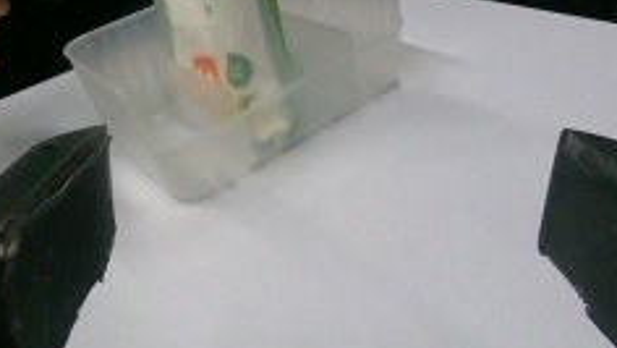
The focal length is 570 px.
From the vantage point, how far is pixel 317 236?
1.111 ft

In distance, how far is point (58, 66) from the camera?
124.9 cm

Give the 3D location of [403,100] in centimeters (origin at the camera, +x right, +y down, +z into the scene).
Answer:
(7.4, -5.8, 44.6)

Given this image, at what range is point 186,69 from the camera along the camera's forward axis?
1.396 ft

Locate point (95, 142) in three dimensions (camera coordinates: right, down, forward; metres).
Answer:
(-0.033, -0.005, 0.086)

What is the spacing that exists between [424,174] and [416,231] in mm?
53

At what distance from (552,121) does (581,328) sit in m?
0.170

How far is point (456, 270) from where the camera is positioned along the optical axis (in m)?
0.302

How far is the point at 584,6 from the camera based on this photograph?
182.7 centimetres

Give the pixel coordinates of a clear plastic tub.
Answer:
(333, 45)

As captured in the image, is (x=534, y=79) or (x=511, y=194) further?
(x=534, y=79)

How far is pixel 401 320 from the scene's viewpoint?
28.3 cm

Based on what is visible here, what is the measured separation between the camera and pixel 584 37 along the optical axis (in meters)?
0.482

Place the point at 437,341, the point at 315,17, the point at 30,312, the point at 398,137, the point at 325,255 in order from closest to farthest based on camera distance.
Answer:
the point at 30,312
the point at 437,341
the point at 325,255
the point at 398,137
the point at 315,17

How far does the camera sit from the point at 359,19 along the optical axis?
1.562 ft

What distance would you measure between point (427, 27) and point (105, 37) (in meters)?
0.300

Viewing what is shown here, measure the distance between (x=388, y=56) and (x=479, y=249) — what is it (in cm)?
18.4

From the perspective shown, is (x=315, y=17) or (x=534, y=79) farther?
(x=315, y=17)
